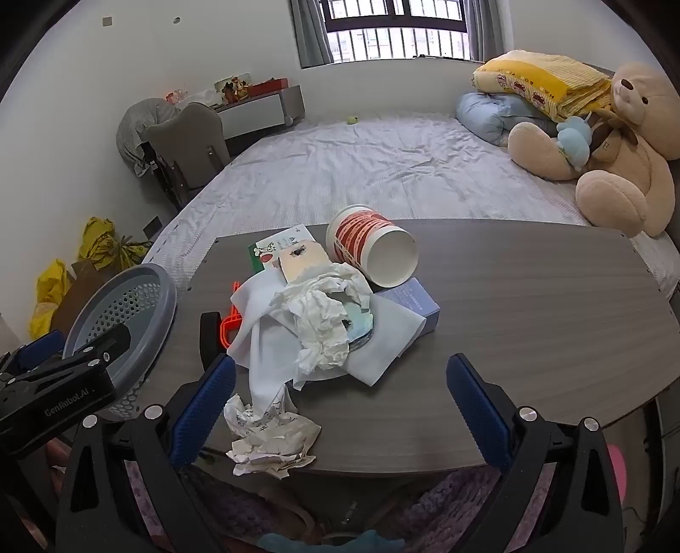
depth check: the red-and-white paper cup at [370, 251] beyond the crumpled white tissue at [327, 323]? yes
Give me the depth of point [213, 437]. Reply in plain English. Measured from the camera, point [213, 437] is 7.3 in away.
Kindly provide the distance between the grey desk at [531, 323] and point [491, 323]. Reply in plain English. The 3D distance between the grey desk at [531, 323] and point [491, 323] comes to 1.9 in.
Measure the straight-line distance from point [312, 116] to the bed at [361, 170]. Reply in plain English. Point [312, 116] and the bed at [361, 170] are 44.8 in apart.
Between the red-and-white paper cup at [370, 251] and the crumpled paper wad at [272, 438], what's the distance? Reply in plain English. distance from the red-and-white paper cup at [370, 251] to the crumpled paper wad at [272, 438] is roughly 6.2 in
